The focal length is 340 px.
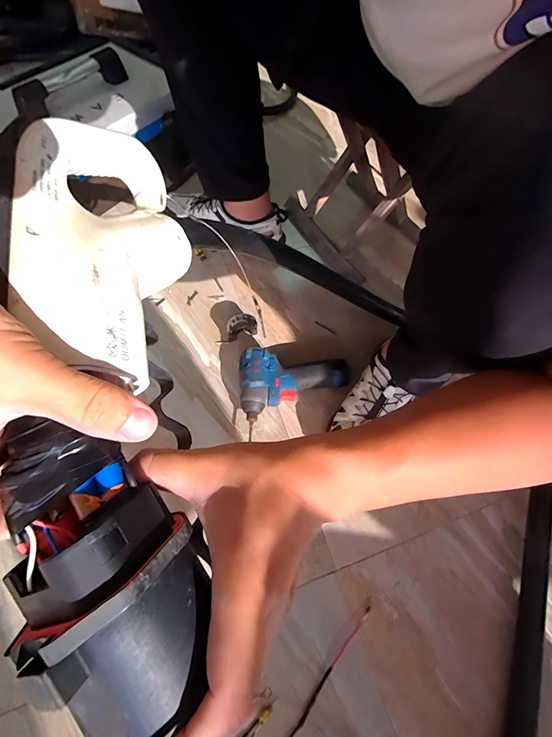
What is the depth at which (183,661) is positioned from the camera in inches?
5.19

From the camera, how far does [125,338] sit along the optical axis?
0.18m

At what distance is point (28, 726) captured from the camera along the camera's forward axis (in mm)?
418

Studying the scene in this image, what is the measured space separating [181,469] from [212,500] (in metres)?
0.02

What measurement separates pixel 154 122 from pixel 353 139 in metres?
0.42

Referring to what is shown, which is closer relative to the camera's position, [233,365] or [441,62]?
[441,62]

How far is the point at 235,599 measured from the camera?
5.43 inches

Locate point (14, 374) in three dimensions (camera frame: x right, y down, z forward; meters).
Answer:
(-0.095, 0.002, 0.122)

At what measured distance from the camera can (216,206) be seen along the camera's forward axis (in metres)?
0.65

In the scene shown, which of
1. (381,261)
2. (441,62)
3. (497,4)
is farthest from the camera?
(381,261)

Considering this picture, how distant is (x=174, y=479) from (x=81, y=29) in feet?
4.93

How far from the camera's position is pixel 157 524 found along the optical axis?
152 millimetres

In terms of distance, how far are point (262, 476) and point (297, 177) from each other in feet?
3.21

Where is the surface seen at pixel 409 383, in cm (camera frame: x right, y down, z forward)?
(16.1, 1.8, 40.7)

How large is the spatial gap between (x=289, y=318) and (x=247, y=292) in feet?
0.35

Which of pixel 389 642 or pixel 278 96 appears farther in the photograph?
pixel 278 96

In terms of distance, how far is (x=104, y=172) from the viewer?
28.4 centimetres

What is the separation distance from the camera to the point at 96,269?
0.18 meters

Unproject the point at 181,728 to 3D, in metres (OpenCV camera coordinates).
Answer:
(-0.035, 0.131, 0.123)

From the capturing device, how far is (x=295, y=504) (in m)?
0.18

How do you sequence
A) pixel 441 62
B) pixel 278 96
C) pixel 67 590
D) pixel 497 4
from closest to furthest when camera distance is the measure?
pixel 67 590
pixel 497 4
pixel 441 62
pixel 278 96

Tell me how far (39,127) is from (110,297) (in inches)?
4.63
